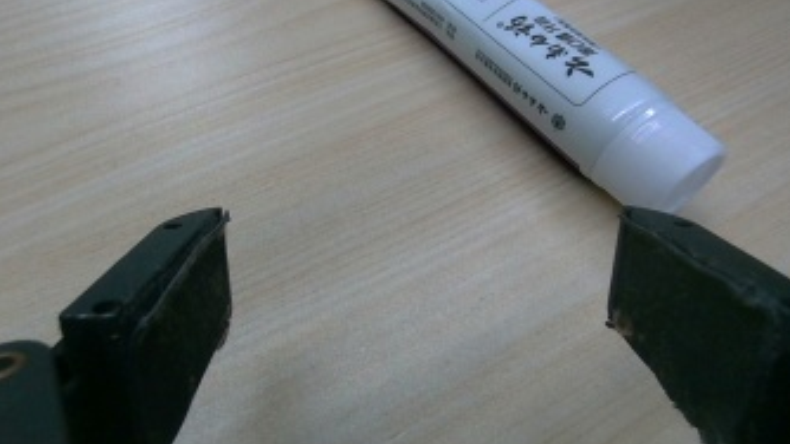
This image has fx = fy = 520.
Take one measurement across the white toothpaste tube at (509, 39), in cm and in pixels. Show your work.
Real span ≈ 2.9 cm
Endpoints: (479, 76), (540, 4)
Span in the image = √((540 − 479)² + (76 − 4)²) = 94 px
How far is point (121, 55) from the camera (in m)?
0.184
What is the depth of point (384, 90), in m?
0.176
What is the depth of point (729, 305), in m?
0.066
